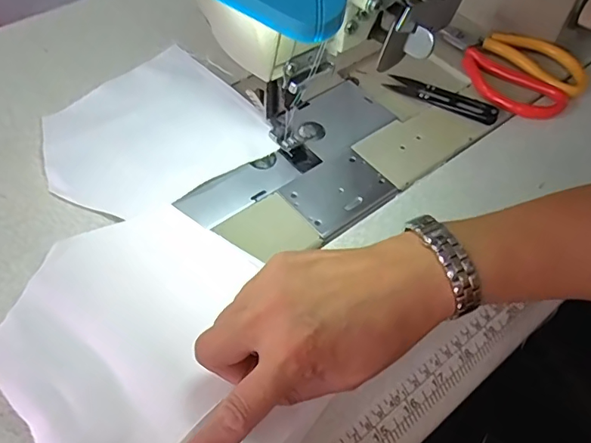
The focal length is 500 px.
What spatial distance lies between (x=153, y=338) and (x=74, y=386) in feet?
0.16

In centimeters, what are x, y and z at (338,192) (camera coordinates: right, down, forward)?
(3.3, -2.2, 37.9)

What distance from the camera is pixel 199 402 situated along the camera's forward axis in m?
0.27

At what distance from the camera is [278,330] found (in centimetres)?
24.5

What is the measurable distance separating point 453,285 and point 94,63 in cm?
37.3

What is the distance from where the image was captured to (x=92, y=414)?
27.0cm

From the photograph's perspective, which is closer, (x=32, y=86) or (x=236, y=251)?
(x=236, y=251)

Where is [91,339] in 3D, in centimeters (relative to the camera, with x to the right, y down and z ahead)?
(-12.1, 7.0, 29.7)

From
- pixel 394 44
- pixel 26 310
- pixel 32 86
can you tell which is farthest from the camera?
pixel 32 86

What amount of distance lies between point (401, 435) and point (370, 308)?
102 millimetres

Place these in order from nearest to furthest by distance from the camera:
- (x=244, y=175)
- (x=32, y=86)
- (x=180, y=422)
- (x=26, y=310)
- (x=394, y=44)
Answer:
1. (x=180, y=422)
2. (x=26, y=310)
3. (x=394, y=44)
4. (x=244, y=175)
5. (x=32, y=86)

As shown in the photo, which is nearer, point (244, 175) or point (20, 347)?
point (20, 347)

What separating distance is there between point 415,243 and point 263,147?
17.0 cm

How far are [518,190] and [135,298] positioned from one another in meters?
0.30

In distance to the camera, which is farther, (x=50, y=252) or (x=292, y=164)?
(x=292, y=164)

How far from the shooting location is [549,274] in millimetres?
278

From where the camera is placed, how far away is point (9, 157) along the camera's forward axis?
0.39 metres

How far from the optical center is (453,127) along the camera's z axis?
428 millimetres

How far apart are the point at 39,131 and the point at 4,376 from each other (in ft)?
0.67

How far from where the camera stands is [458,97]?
43.9 cm

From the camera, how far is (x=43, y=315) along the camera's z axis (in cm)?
30.2

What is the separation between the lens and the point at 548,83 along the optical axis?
45.4 cm

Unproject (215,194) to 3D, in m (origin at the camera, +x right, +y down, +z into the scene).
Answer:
(-0.059, -0.020, 0.368)
